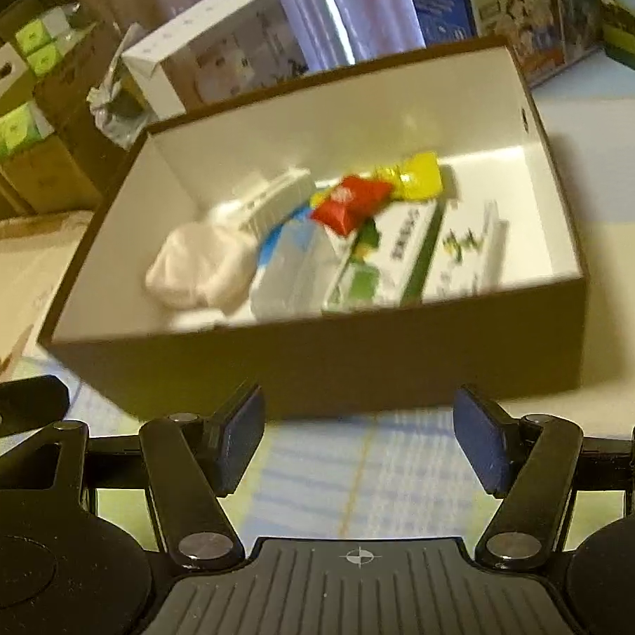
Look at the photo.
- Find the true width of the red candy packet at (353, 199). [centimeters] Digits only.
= 3.7
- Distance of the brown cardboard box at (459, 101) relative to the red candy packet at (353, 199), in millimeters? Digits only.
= 130
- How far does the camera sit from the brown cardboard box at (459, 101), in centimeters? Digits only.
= 43.1
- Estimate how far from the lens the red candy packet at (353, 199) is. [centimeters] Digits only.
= 40.4
